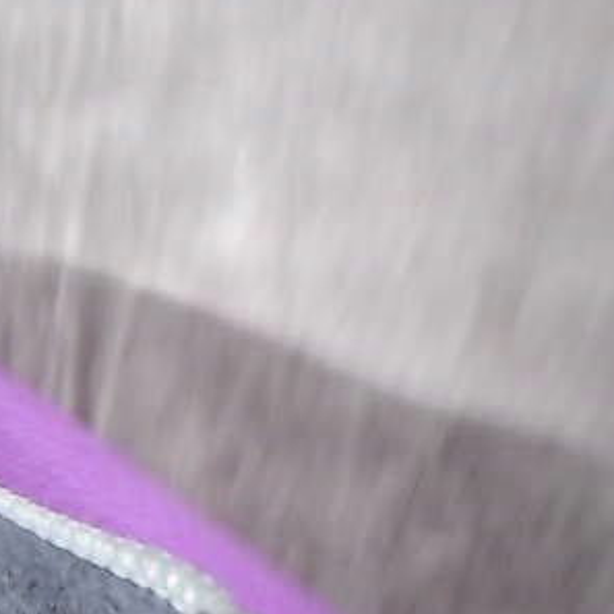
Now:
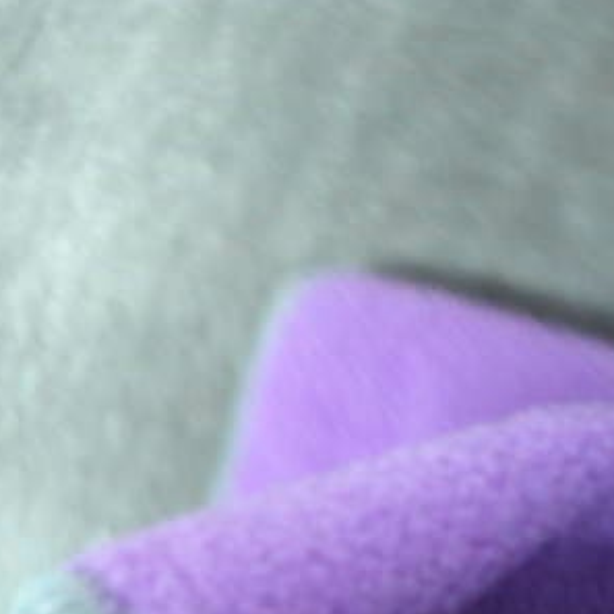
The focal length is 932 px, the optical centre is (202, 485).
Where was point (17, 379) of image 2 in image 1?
out of view
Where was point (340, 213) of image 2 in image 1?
out of view
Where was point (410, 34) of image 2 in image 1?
out of view
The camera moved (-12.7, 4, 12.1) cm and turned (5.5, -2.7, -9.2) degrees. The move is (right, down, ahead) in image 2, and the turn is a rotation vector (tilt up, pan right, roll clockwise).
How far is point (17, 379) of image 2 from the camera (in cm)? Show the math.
Same point in image 1: out of view, so can't triangulate
Estimated depth: about 32.0 cm
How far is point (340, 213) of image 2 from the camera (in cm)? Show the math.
Same point in image 1: out of view, so can't triangulate
Estimated depth: about 21.4 cm
